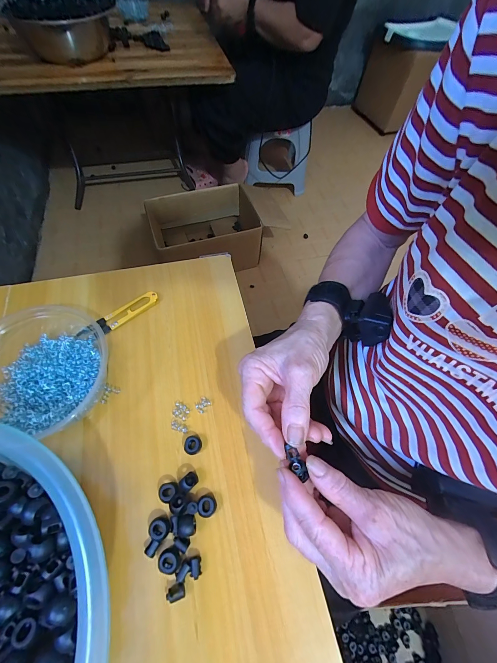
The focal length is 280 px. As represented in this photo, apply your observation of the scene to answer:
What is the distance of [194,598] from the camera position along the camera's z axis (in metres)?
0.227

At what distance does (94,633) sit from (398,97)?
2.144 meters

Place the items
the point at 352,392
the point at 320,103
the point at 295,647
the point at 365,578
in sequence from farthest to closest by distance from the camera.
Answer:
1. the point at 320,103
2. the point at 352,392
3. the point at 295,647
4. the point at 365,578

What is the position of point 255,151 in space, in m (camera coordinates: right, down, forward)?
(0.028, -0.733, 1.138)

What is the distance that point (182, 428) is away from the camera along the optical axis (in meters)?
0.292

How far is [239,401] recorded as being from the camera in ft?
1.011

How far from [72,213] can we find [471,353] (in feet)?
4.631

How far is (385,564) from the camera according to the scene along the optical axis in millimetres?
179

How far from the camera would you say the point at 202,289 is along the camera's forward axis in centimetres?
38.9

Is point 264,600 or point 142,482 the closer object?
point 264,600

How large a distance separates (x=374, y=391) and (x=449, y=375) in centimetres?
9.5

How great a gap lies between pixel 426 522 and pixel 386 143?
1.986 meters

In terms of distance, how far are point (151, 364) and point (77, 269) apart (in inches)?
35.24

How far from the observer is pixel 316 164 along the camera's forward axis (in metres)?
1.435

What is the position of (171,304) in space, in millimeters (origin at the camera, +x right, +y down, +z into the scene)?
(-102, -36, 372)

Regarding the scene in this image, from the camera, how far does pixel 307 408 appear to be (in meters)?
0.230

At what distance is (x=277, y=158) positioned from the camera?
1.443 metres

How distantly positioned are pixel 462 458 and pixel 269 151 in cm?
151.6

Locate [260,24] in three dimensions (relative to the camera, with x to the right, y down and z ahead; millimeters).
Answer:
(33, -832, 757)

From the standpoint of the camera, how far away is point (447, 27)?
1400 millimetres

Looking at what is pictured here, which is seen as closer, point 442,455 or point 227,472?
point 442,455

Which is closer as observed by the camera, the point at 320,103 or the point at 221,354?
the point at 221,354

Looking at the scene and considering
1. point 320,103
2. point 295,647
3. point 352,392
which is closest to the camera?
point 295,647
